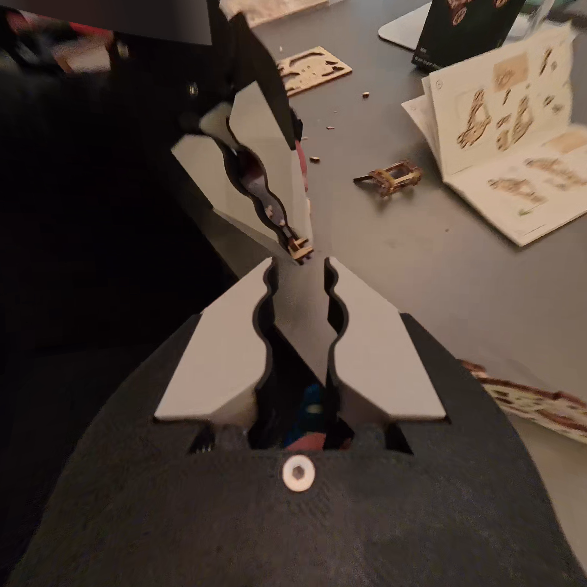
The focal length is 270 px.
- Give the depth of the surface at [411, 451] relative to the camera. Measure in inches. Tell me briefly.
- 2.3 inches or so.
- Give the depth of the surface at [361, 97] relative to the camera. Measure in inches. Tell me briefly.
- 13.1 inches or so.
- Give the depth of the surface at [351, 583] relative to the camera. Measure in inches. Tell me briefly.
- 1.5 inches or so.
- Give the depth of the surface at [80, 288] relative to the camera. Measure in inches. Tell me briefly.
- 11.1 inches or so.
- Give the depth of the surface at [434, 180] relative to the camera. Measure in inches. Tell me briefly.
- 10.1 inches or so.
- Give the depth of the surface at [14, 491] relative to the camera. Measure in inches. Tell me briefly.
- 8.5 inches or so.
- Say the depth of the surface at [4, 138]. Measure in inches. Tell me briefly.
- I'd estimate 9.5 inches.
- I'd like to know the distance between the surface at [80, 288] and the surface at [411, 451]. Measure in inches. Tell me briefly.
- About 13.0 inches apart.
